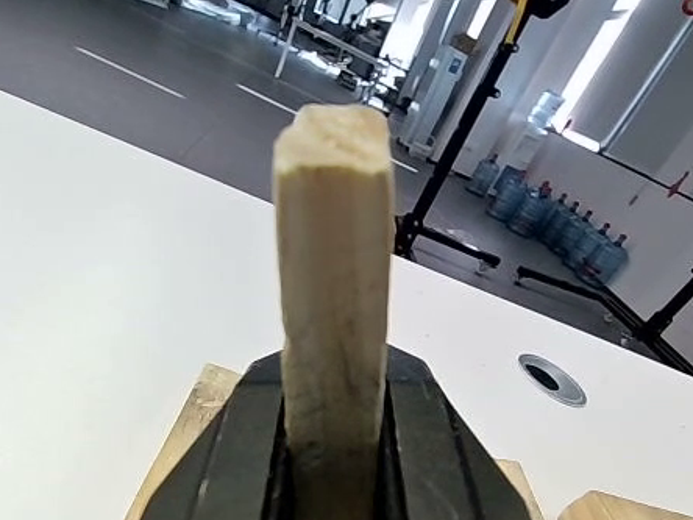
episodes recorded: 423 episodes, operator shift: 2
Q1. which is nearer, the point at <467, 370> or the point at <250, 450>
A1. The point at <250, 450>

Q2. Compare the depth of the point at <389, 459> and the point at <183, 414>. Which is farther?
A2. The point at <183, 414>

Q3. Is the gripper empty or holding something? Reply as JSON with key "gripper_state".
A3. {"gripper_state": "holding something"}

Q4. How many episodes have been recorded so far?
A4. 423 episodes have been recorded.

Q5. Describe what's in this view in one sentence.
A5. A dark two-jaw gripper holds a light wooden bar over a white table with other wooden pieces on it, with a grey floor, black metal stands and a row of blue water bottles in the background.

Q6. As seen in the photo, which lies farther from the camera: the point at <117, 498> or the point at <392, 463>?
A6. The point at <117, 498>

Q7. Does the gap between the lens and the short wooden crossbar at <331, 269> exceed 0.03 m? Return a boolean.
A7. True

